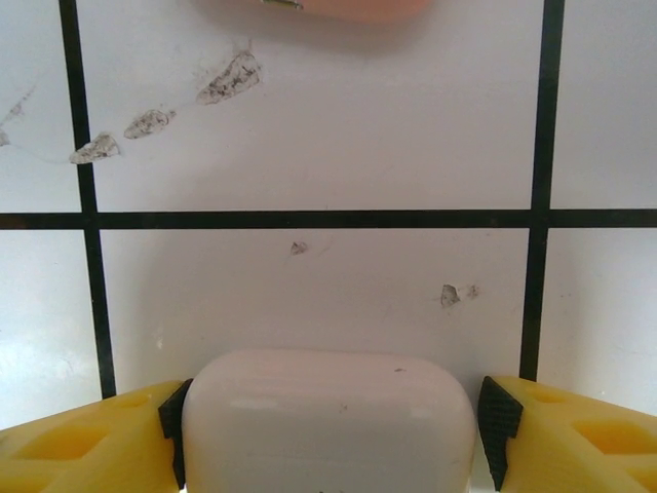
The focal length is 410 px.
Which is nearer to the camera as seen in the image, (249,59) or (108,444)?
(108,444)

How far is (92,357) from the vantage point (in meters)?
0.10

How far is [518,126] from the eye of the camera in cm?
8.2

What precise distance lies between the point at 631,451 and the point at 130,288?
10.3 cm

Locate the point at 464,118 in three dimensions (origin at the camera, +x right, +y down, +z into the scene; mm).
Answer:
(28, -27, 82)

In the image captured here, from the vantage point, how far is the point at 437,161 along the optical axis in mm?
84

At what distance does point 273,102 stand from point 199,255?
1.46 inches

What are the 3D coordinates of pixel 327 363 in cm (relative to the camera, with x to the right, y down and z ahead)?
(0.0, 2.2, 8.1)

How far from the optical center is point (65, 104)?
0.09m

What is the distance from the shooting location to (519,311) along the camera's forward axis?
0.289ft

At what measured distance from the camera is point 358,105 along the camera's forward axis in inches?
3.29

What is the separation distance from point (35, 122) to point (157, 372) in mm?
63

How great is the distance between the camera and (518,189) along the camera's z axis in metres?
0.08

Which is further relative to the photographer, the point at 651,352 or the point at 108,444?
the point at 651,352

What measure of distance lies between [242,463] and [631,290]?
87mm

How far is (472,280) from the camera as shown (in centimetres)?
8.8
